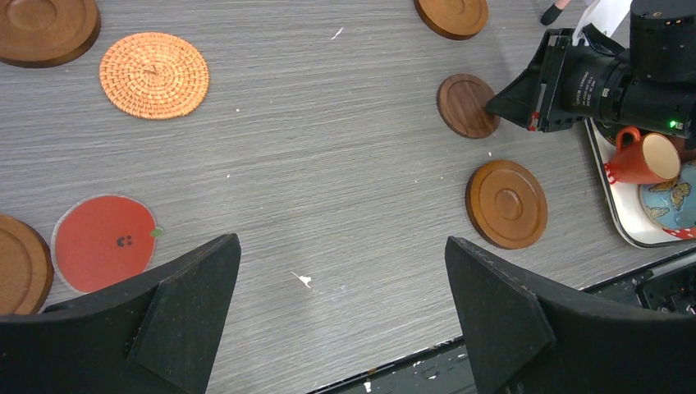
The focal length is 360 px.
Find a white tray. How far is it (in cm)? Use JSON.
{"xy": [643, 234], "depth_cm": 47.7}
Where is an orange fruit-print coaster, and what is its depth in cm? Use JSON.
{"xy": [107, 230], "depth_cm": 31.0}
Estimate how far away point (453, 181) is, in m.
0.421
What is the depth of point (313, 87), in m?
0.402
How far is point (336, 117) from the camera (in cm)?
40.0
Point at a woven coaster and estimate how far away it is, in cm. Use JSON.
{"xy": [153, 67], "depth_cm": 35.2}
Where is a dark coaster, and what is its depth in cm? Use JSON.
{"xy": [464, 93], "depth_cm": 45.1}
